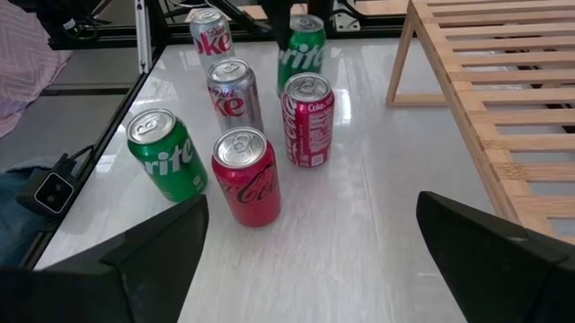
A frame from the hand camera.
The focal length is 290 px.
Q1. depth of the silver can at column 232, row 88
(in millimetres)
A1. 370 mm

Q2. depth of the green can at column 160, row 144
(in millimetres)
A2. 311 mm

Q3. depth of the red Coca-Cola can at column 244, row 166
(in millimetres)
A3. 278 mm

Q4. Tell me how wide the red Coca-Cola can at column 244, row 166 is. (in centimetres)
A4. 6.1 cm

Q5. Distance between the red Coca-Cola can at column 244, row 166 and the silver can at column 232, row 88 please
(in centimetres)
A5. 13.7 cm

